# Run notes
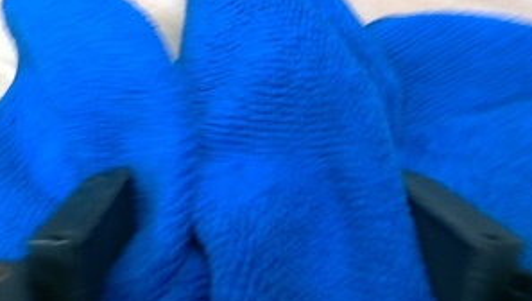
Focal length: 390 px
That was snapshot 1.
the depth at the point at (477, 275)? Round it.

7 cm.

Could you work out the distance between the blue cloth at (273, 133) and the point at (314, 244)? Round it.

3 cm.

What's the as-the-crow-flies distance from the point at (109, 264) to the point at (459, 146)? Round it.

9 cm.

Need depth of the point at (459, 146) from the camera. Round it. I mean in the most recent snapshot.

11 cm.

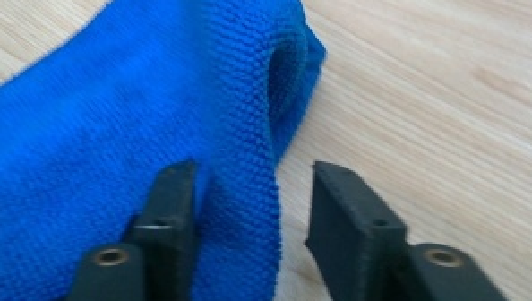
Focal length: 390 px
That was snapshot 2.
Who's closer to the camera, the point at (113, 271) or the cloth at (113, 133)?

The point at (113, 271).

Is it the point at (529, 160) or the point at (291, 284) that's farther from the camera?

The point at (529, 160).

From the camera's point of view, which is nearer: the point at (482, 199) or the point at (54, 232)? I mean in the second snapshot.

The point at (54, 232).

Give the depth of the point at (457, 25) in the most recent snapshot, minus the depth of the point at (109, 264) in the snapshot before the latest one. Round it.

10 cm.

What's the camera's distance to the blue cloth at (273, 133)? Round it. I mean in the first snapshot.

9 cm.

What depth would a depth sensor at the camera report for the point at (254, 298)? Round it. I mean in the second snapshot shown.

9 cm.

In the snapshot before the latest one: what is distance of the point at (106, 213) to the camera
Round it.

7 cm.

